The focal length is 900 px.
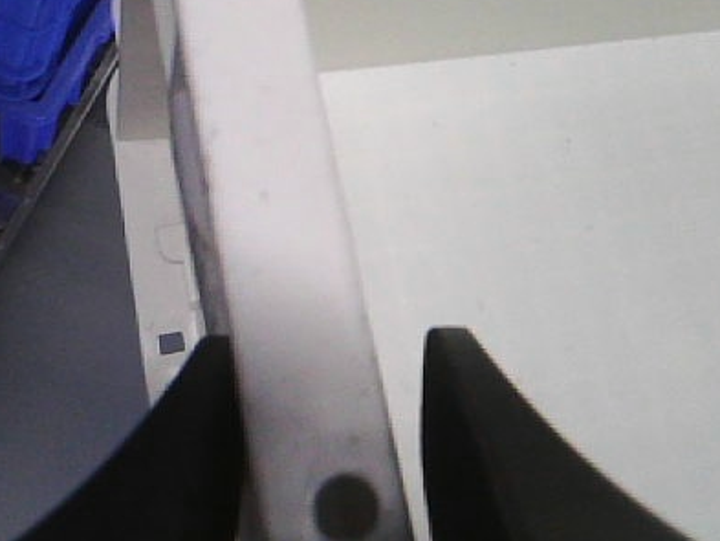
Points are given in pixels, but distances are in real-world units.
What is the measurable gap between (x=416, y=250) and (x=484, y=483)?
0.860 feet

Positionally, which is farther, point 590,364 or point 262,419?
point 590,364

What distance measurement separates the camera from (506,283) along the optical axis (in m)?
0.350

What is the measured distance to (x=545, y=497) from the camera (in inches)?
3.24

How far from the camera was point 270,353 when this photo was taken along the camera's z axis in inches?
3.76

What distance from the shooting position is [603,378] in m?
0.348

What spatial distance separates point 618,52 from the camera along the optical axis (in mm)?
375

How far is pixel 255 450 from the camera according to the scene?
0.298 feet

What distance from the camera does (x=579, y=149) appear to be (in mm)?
367

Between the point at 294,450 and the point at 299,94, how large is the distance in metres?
0.040

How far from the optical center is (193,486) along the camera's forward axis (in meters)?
0.084

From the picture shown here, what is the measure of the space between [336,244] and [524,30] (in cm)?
27.2

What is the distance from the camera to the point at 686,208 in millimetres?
371

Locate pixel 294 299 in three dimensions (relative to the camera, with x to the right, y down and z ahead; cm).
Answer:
(-0.7, 0.3, 9.9)

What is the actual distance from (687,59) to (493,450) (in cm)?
33.6

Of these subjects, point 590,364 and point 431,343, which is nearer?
point 431,343

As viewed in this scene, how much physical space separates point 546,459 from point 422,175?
10.69 inches

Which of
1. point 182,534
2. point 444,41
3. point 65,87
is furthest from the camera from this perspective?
point 65,87

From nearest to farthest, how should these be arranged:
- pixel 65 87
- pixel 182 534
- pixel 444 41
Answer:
1. pixel 182 534
2. pixel 444 41
3. pixel 65 87

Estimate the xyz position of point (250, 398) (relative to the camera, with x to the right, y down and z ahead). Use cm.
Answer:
(-1.1, 1.3, 9.2)

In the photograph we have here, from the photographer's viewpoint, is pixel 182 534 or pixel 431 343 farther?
pixel 431 343

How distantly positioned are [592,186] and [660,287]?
0.154 feet

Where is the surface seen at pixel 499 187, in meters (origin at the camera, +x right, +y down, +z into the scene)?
(0.055, -0.033, 0.359)
